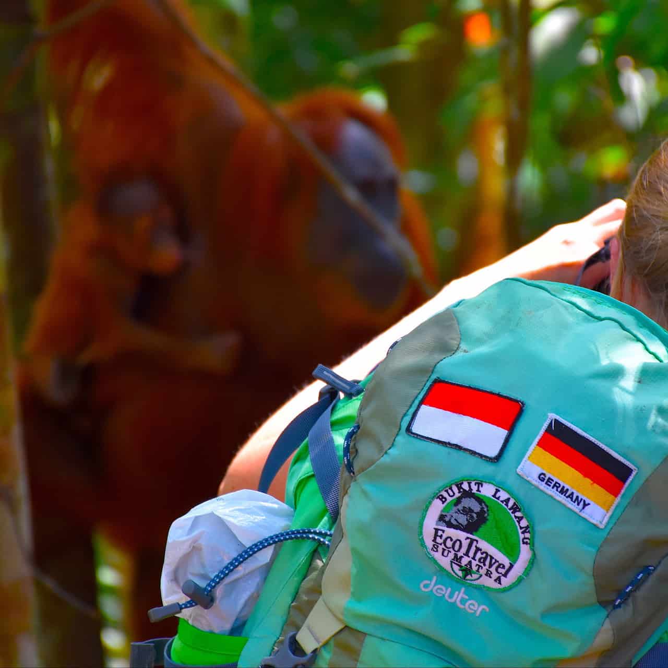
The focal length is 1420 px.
What's the depth to the spot at x=541, y=433?
=> 883 millimeters
Estimate the distance from the camera to the white plastic bag.
=> 960 millimeters
How much distance lies between the spot at x=541, y=433 and the white plastic bag seen at x=216, y=549, point to point?
=> 242 millimeters
What's the spatial distance between the blue bungee cord seen at x=233, y=564 and the spot at x=528, y=298?
=> 264 millimeters
Please tell me the depth of the blue bungee cord seen at x=233, y=564 as seen from the camera.
=> 945 millimeters
Judge whether the spot at x=402, y=382 lies more than 400 millimeters away from the camera.
=> Yes
Camera distance of the spot at x=541, y=349?
=> 907 millimeters
